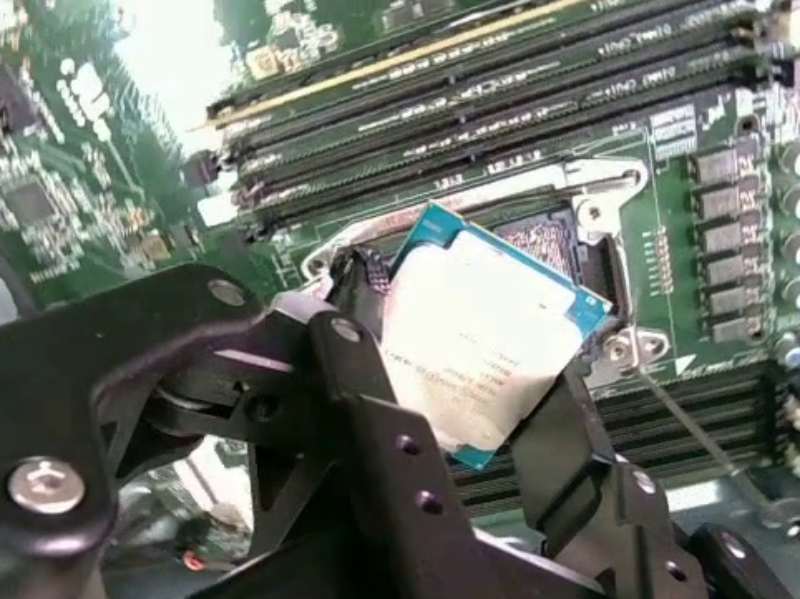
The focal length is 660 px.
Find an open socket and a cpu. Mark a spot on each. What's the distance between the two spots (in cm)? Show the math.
Open socket: at (591, 249), depth ≈ 19.5 cm
Cpu: at (485, 337), depth ≈ 14.8 cm
Offset in the image plane ≈ 4.7 cm
Depth offset = 19.5 - 14.8 = 4.7 cm
Straight-line distance = sqrt(offset in the image plane^2 + depth offset^2) = sqrt(4.7^2 + 4.7^2) = 6.6 cm
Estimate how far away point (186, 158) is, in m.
0.17
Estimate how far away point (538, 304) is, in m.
0.15
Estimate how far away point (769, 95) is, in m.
0.17
